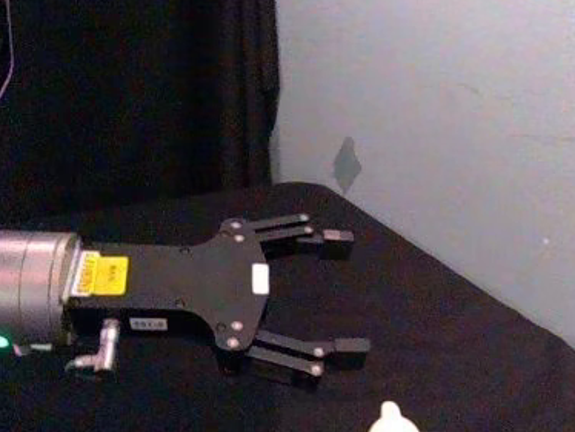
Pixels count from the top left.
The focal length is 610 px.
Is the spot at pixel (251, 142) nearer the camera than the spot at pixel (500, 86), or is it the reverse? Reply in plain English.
I'd say the spot at pixel (500, 86).
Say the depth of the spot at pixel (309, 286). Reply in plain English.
The depth is 23.2 inches.
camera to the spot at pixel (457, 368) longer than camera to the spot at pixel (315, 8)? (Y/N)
N
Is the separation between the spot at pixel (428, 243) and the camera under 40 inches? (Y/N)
Y
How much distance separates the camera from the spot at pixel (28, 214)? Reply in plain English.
35.5 inches.
